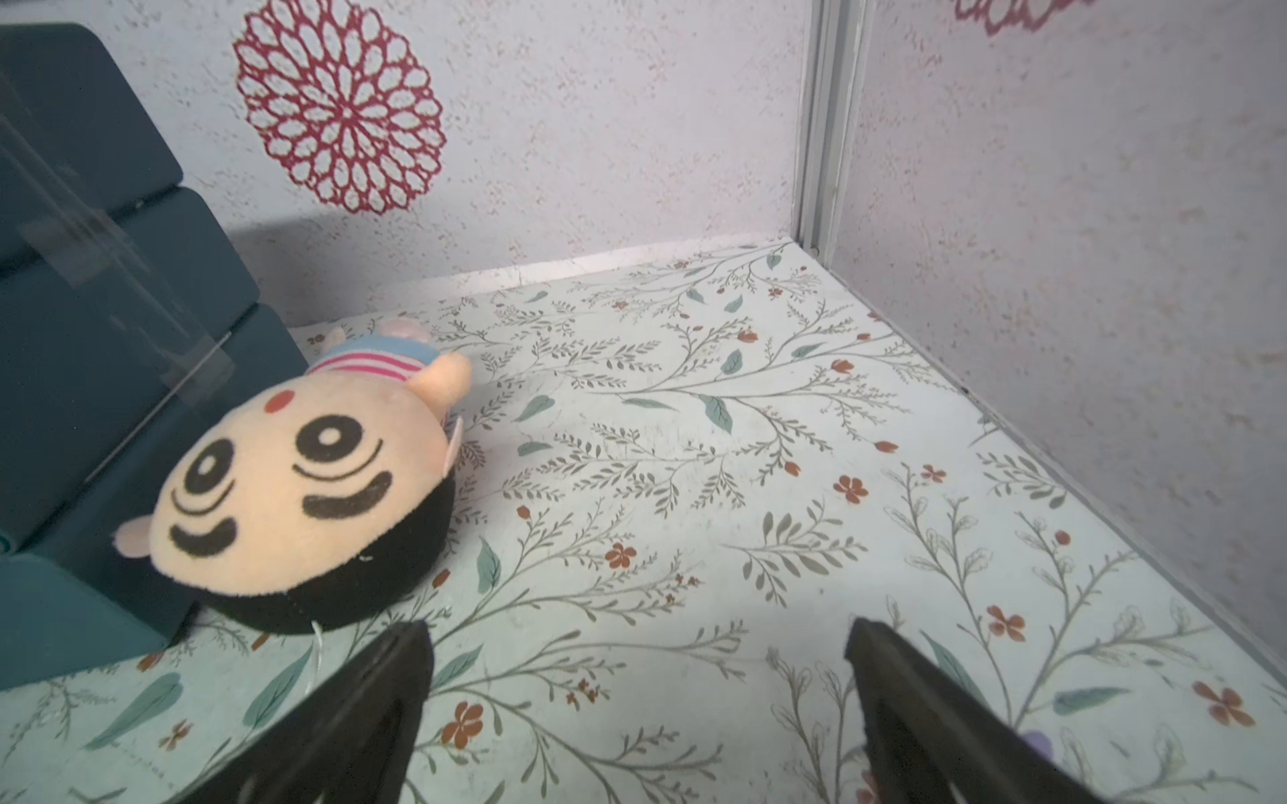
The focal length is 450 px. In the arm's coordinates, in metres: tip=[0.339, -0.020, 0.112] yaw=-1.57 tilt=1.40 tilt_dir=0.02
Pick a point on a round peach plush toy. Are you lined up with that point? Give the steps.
Round peach plush toy: at (293, 502)
Going straight down, the gripper lands: below the image
Error right in the image: about -0.137 m
Error up in the image: about 0.069 m
Image right, in the arm's axes = (cos(yaw), sin(yaw)) = (cos(-1.57), sin(-1.57)) = (0.001, -1.000)
Image up, in the arm's axes = (-sin(yaw), cos(yaw)) = (1.000, 0.001)
Move = error right * image right + error up * image up = -0.137 * (0.001, -1.000) + 0.069 * (1.000, 0.001) = (0.069, 0.137) m
Target = tip + move = (0.339, -0.020) + (0.069, 0.137) = (0.408, 0.117) m
Length of the move = sqrt(0.069^2 + 0.137^2) = 0.153 m
Lined up (within 0.02 m)? 0.153 >= 0.02, so no
